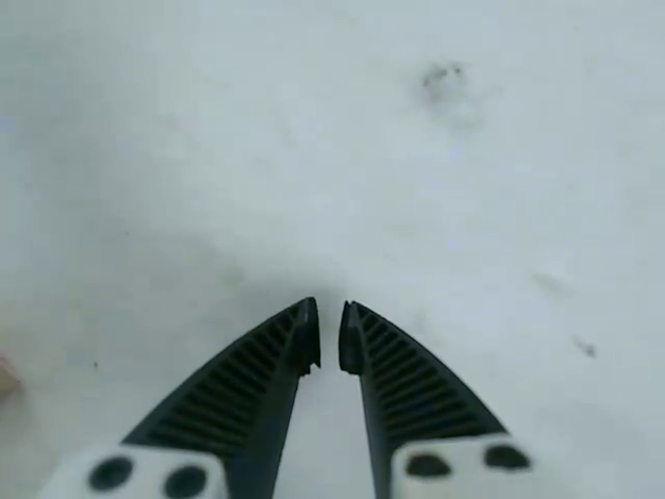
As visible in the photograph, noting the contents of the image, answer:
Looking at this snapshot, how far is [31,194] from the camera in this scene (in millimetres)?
123

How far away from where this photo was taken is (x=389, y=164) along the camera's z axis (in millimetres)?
118

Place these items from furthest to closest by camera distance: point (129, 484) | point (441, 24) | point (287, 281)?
point (287, 281) → point (441, 24) → point (129, 484)

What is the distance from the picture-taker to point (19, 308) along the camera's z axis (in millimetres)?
138

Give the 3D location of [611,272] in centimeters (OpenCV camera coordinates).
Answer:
(7.7, 0.8, 12.8)

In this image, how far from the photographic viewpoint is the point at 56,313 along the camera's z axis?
0.451 ft

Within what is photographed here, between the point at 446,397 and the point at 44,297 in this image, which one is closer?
the point at 446,397

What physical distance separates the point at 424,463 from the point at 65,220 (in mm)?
107

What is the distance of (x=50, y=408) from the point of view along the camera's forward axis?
153 millimetres

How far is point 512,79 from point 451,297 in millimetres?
59

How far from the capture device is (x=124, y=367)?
14.5cm

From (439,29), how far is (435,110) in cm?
1.7

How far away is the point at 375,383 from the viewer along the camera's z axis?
0.096 m

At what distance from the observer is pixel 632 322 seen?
0.442ft

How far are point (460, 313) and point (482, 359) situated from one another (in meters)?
0.018

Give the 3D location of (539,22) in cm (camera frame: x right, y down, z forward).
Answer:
(4.7, -4.8, 10.4)

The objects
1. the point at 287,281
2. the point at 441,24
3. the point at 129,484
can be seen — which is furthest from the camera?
the point at 287,281

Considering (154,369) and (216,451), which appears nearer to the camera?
(216,451)

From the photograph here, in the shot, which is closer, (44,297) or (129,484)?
(129,484)

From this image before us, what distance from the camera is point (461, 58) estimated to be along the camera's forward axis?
4.24 inches

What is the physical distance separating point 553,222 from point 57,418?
16.3 cm

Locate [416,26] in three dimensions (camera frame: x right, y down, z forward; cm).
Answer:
(2.0, -4.8, 10.5)

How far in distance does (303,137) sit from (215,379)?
0.059 m
